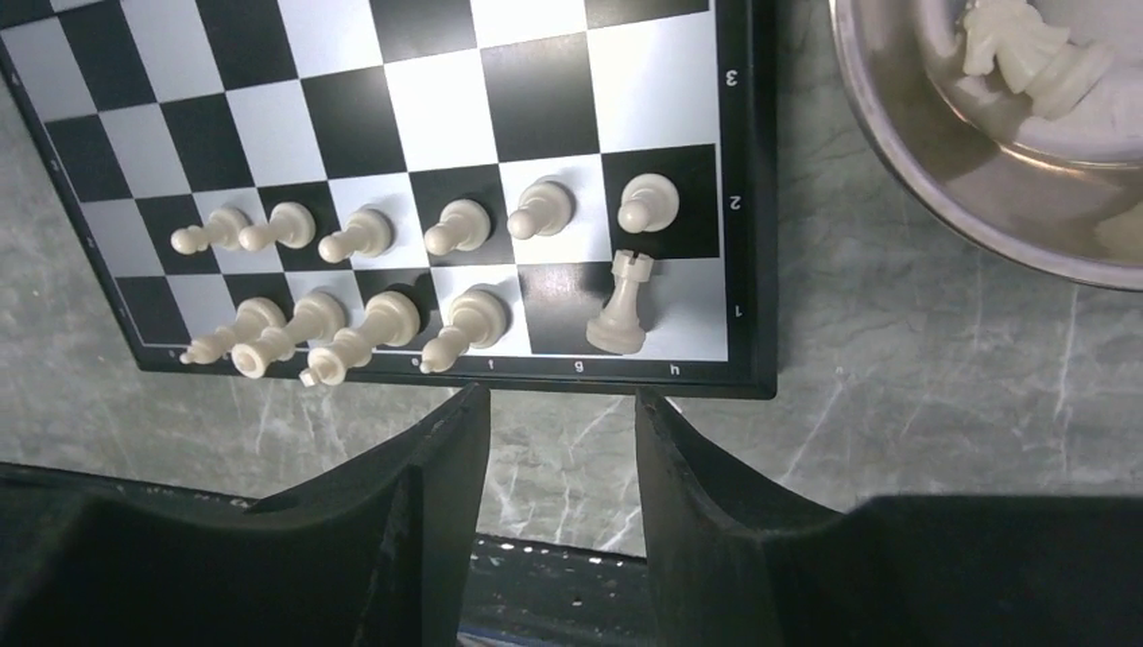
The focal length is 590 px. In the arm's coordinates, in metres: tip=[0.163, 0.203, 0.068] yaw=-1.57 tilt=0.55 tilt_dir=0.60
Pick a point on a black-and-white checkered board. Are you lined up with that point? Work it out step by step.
Black-and-white checkered board: pixel (398, 107)
Going straight down, the gripper lands at: (590, 351)
Error right in the picture ≈ -0.066 m
Error up in the picture ≈ 0.065 m
Picture right, in the arm's axes = (cos(yaw), sin(yaw)) = (cos(-1.57), sin(-1.57)) = (0.001, -1.000)
Picture up, in the arm's axes = (-sin(yaw), cos(yaw)) = (1.000, 0.001)
Move = error right × picture right + error up × picture up = -0.066 × (0.001, -1.000) + 0.065 × (1.000, 0.001) = (0.065, 0.066) m
New position = tip + move = (0.163, 0.203) + (0.065, 0.066) = (0.228, 0.269) m
Length of the move = √(0.065² + 0.066²) = 0.093 m
Lined up (within 0.02 m)? 0.093 ≥ 0.02, so no
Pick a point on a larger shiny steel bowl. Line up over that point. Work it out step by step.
Larger shiny steel bowl: pixel (1026, 202)
Going straight down, the gripper lands at: (590, 351)
Error right in the picture ≈ 0.100 m
Error up in the picture ≈ 0.049 m
Picture right, in the arm's axes = (cos(yaw), sin(yaw)) = (cos(-1.57), sin(-1.57)) = (0.001, -1.000)
Picture up, in the arm's axes = (-sin(yaw), cos(yaw)) = (1.000, 0.001)
Move = error right × picture right + error up × picture up = 0.100 × (0.001, -1.000) + 0.049 × (1.000, 0.001) = (0.049, -0.100) m
New position = tip + move = (0.163, 0.203) + (0.049, -0.100) = (0.212, 0.103) m
Length of the move = √(0.049² + (-0.100)²) = 0.111 m
Lined up before moving (within 0.02 m)? 0.111 ≥ 0.02, so no
